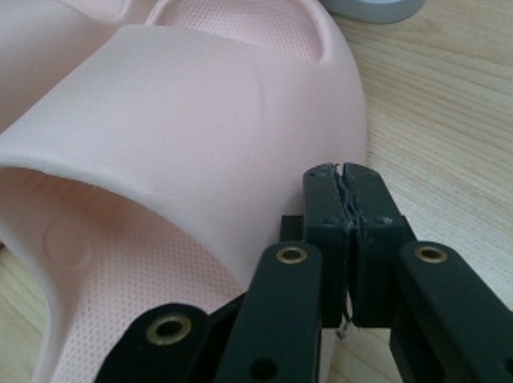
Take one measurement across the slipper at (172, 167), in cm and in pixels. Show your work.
Real size ~ 13.8 cm
Opposite edges: (40, 283), (336, 26)
Apparent size = sqrt((336 - 40)**2 + (283 - 26)**2) = 392 px
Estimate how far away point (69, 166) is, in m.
0.08
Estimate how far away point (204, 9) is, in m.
0.16
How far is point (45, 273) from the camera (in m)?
0.12
